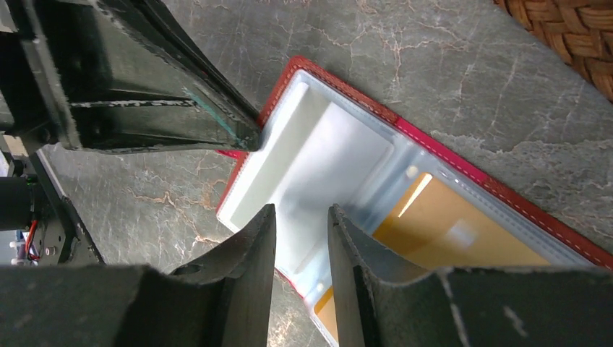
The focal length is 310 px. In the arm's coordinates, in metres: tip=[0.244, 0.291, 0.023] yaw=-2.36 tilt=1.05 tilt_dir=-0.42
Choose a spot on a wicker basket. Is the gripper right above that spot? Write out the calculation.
Wicker basket: pixel (571, 23)
Where the gripper would land: (309, 208)
Offset right in the image: about 0.100 m
Offset up in the image: about 0.056 m
Image right, in the arm's axes = (cos(yaw), sin(yaw)) = (cos(-2.36), sin(-2.36)) = (-0.710, -0.704)
Image up, in the arm's axes = (-sin(yaw), cos(yaw)) = (0.704, -0.710)
Move = offset right * image right + offset up * image up = 0.100 * (-0.710, -0.704) + 0.056 * (0.704, -0.710) = (-0.032, -0.110) m
New position = tip + move = (0.244, 0.291) + (-0.032, -0.110) = (0.212, 0.181) m
Length of the move = sqrt((-0.032)^2 + (-0.110)^2) = 0.115 m
Lined up (within 0.02 m)? 0.115 >= 0.02, so no
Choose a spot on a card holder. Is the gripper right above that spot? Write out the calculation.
Card holder: pixel (348, 158)
Where the gripper would land: (309, 208)
Offset right in the image: about 0.020 m
Offset up in the image: about 0.023 m
Image right, in the arm's axes = (cos(yaw), sin(yaw)) = (cos(-2.36), sin(-2.36)) = (-0.710, -0.704)
Image up, in the arm's axes = (-sin(yaw), cos(yaw)) = (0.704, -0.710)
Move = offset right * image right + offset up * image up = 0.020 * (-0.710, -0.704) + 0.023 * (0.704, -0.710) = (0.002, -0.030) m
New position = tip + move = (0.244, 0.291) + (0.002, -0.030) = (0.246, 0.261) m
Length of the move = sqrt(0.002^2 + (-0.030)^2) = 0.030 m
Lined up (within 0.02 m)? 0.030 >= 0.02, so no
